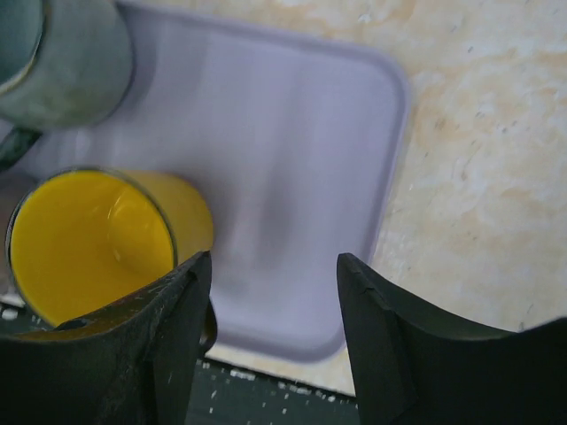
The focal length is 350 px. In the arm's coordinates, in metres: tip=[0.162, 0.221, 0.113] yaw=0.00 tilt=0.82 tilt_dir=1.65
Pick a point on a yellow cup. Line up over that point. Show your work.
Yellow cup: at (89, 239)
Spot straight below the gripper: (288, 235)
Error right in the picture ≈ -0.127 m
Error up in the picture ≈ -0.001 m
Picture right, in the arm's axes = (cos(yaw), sin(yaw)) = (cos(0.00), sin(0.00)) = (1.000, 0.000)
Picture up, in the arm's axes = (-sin(yaw), cos(yaw)) = (0.000, 1.000)
Move = error right * picture right + error up * picture up = -0.127 * (1.000, 0.000) + (-0.001) * (0.000, 1.000) = (-0.127, -0.001) m
New position = tip + move = (0.162, 0.221) + (-0.127, -0.001) = (0.035, 0.220) m
Distance to move = sqrt((-0.127)^2 + (-0.001)^2) = 0.127 m
Already lined up (within 0.02 m)? 0.127 >= 0.02, so no
